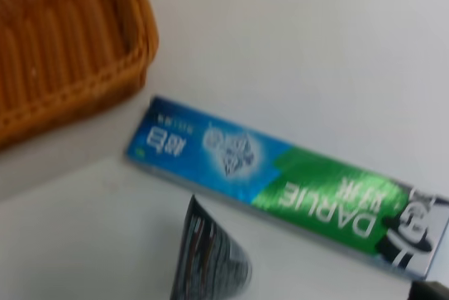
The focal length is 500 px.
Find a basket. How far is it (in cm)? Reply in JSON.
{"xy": [19, 65], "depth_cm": 47.7}
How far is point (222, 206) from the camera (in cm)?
41.4
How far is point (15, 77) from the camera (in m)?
0.48
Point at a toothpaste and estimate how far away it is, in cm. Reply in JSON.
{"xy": [383, 218], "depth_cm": 34.1}
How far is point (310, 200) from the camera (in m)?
0.36
